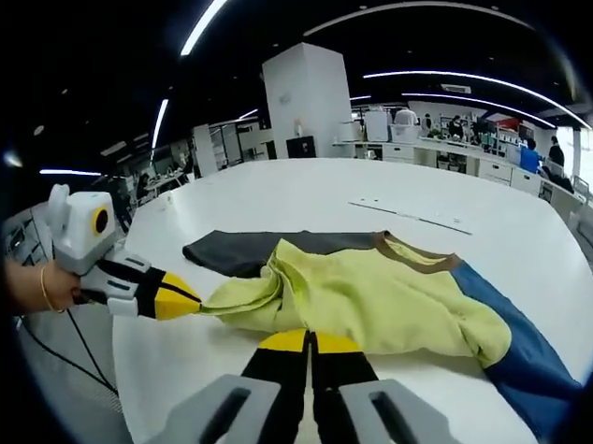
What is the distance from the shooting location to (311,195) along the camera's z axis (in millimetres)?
558

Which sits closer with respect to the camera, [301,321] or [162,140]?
[301,321]

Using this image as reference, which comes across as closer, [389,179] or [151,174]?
[389,179]

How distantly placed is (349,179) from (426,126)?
17.866 ft

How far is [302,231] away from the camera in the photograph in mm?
370

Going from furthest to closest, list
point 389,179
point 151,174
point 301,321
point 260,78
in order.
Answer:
point 151,174
point 260,78
point 389,179
point 301,321

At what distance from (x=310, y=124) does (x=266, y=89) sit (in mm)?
1160

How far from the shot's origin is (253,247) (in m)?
0.343

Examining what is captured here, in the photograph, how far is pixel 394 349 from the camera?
0.113m

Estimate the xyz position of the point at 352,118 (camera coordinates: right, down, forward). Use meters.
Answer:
(0.888, -1.734, 2.854)

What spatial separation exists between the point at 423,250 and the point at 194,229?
20.58 inches

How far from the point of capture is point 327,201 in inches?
19.61

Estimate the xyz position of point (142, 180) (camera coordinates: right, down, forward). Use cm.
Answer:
(-409.1, -119.1, 400.9)

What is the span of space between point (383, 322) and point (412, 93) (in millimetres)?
6556

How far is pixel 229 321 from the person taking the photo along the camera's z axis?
6.75 inches

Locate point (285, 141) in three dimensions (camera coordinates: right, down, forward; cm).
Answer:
(-17.3, -123.9, 286.1)

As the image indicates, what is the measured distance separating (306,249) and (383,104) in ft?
20.224

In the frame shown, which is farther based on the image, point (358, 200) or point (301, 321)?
point (358, 200)

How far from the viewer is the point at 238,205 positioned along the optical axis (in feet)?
1.964

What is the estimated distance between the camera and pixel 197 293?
0.842 feet

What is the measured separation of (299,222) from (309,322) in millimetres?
281

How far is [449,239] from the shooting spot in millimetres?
267

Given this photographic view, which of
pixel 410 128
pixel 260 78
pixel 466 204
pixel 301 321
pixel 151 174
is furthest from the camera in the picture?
pixel 151 174
